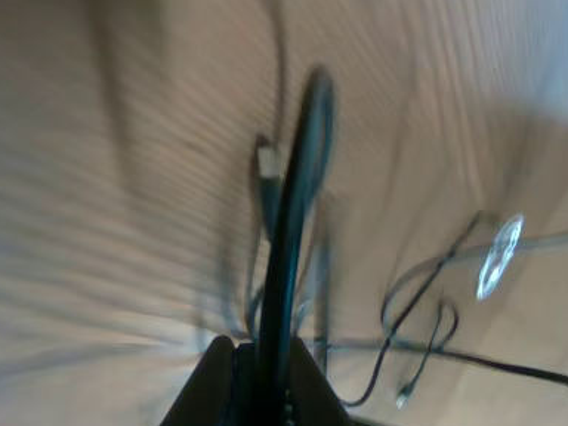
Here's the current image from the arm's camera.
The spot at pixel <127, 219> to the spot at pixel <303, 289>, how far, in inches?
roughly 5.9 inches
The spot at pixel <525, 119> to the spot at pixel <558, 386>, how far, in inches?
roughly 24.5 inches
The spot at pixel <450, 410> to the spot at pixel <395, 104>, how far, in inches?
roughly 34.6 inches
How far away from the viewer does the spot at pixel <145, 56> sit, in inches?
roughly 5.7 inches
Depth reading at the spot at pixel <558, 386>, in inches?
roughly 35.9 inches
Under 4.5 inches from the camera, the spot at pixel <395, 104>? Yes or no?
no
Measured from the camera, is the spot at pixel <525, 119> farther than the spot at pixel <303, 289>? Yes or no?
yes
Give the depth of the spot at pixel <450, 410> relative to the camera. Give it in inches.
roughly 38.8 inches
